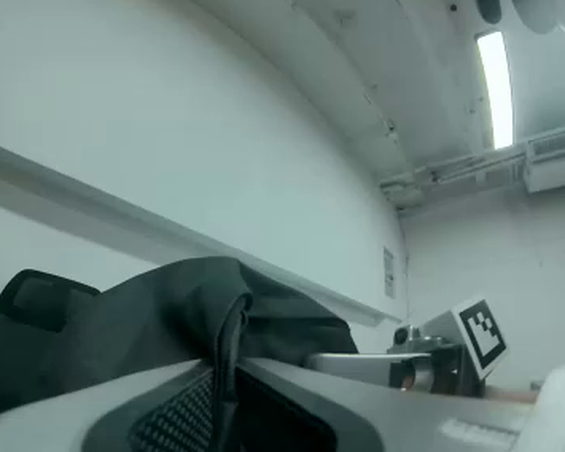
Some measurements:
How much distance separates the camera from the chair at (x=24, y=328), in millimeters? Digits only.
411
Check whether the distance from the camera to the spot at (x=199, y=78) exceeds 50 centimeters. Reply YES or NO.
YES.
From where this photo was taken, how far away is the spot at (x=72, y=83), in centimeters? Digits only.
60.8
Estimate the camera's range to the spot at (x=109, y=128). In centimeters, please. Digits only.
69.7
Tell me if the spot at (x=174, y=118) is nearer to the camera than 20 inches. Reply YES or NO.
NO.
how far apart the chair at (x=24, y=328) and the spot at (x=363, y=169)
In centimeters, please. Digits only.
295.7
